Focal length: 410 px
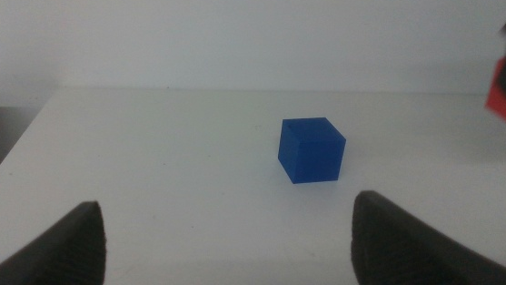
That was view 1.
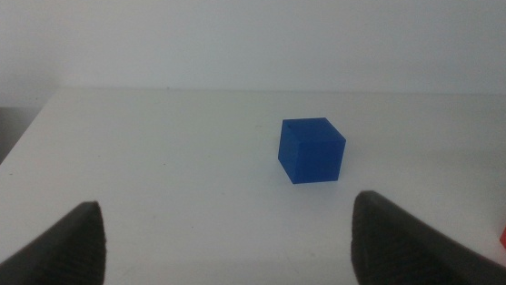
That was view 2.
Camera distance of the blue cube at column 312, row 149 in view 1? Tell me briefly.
Estimated at 16.6 inches.
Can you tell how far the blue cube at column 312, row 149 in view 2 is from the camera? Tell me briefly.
Roughly 16.6 inches from the viewpoint.
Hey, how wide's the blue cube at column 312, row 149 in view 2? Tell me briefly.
Close to 3.0 inches.
